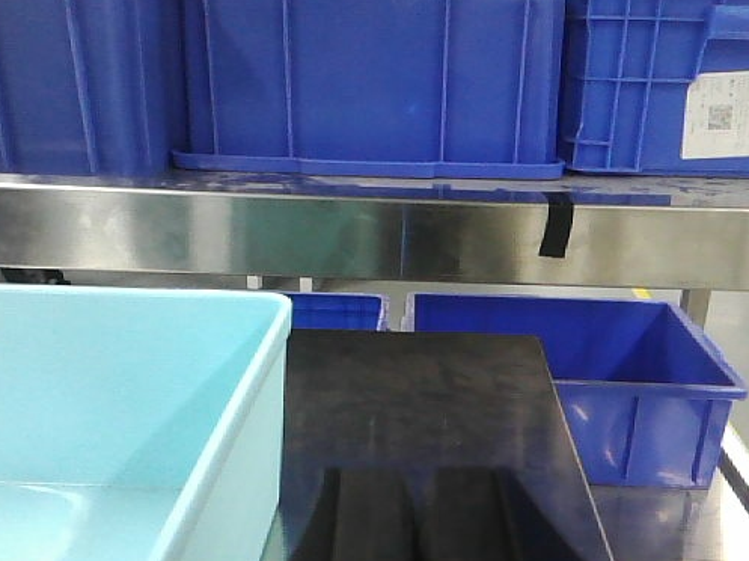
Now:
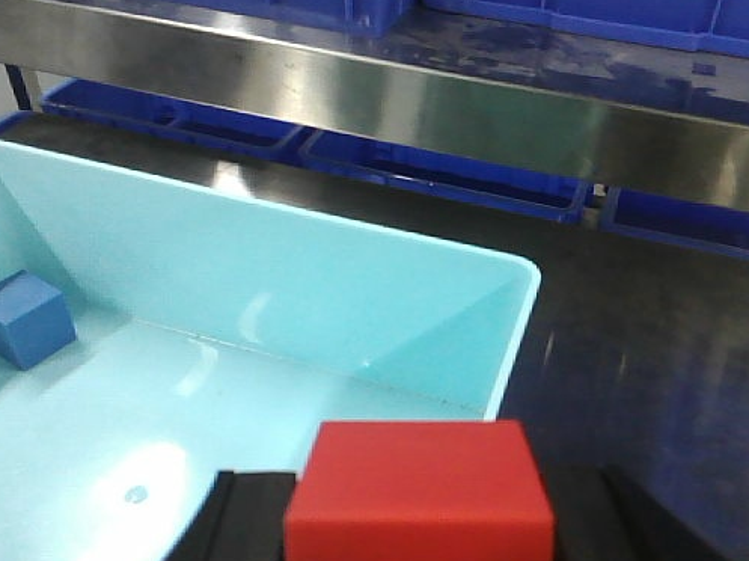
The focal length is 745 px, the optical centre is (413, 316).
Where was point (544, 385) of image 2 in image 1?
[334, 457]
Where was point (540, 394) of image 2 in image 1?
[330, 465]
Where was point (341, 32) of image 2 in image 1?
[87, 178]
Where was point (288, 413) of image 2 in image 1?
[27, 531]
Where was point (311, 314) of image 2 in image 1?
[49, 411]
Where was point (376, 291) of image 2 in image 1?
[121, 365]
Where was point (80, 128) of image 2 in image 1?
out of view
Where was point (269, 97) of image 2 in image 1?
[9, 243]
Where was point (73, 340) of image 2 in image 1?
out of view
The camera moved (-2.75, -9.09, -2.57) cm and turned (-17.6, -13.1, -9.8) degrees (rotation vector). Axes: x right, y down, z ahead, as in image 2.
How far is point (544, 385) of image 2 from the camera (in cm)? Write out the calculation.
Match in image 1: (334, 457)
Lens distortion: small
With the camera's turn undone = (334, 457) rotated by (17.6, 13.1, 9.8) degrees = (503, 225)
Shift in y = 225 − 385 = -160 px
Pixels from centre = 225 − 316 = -91 px
Depth = (focal length × move down − pixels from centre × move ahead) ÷ shift = (745 × (-9.09) − (-91) × (-2.57)) ÷ (-160) = (-6772.05 − 233.87) ÷ (-160) = -7005.92 ÷ (-160) = 43.8 cm
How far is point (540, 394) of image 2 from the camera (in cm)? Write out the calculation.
Match in image 1: (330, 465)
Lens distortion: small
With the camera's turn undone = (330, 465) rotated by (17.6, 13.1, 9.8) degrees = (497, 233)
Shift in y = 233 − 394 = -161 px
Pixels from centre = 233 − 316 = -83 px
Depth = (focal length × move down − pixels from centre × move ahead) ÷ shift = (745 × (-9.09) − (-83) × (-2.57)) ÷ (-161) = (-6772.05 − 213.31) ÷ (-161) = -6985.36 ÷ (-161) = 43.4 cm
